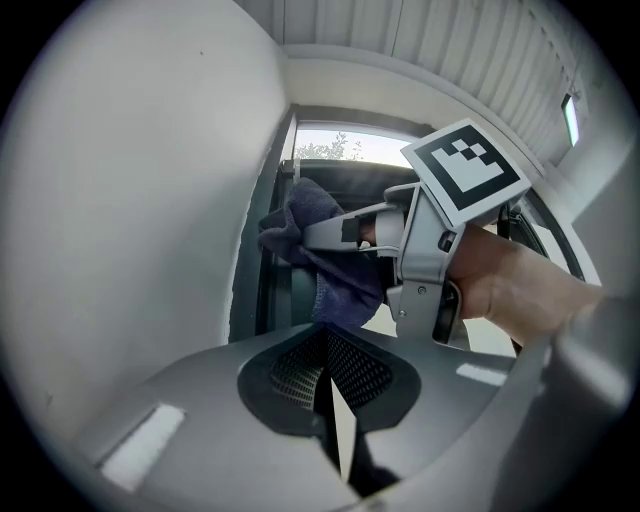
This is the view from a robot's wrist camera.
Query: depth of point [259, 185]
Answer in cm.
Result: 22.7
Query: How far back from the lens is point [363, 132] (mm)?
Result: 807
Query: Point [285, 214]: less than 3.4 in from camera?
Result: no
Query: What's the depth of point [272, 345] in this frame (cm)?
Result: 6.8
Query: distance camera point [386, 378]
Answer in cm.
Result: 5.1
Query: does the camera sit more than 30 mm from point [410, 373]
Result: yes
